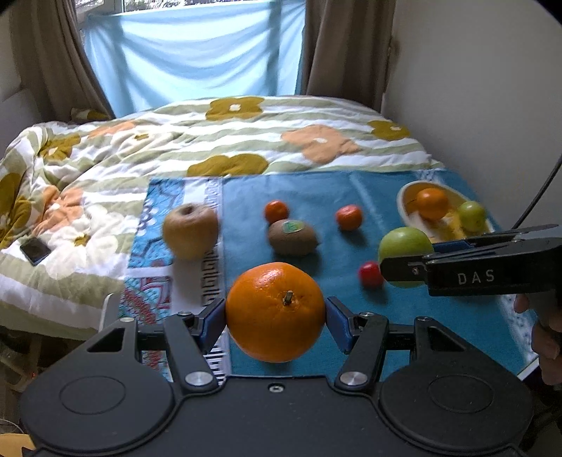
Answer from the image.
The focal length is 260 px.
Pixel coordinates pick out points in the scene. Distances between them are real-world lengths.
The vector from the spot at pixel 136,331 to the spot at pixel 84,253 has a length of 0.631 m.
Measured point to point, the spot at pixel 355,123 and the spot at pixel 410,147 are 0.294 m apart.
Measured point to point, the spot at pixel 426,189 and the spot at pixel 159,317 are 0.434 m apart.
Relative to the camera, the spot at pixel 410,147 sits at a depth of 0.905 m.
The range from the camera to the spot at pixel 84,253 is 0.540 m.
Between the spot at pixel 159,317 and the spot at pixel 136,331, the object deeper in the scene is the spot at pixel 159,317.
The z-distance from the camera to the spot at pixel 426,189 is 0.380 m.
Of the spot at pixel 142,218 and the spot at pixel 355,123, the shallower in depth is the spot at pixel 142,218.
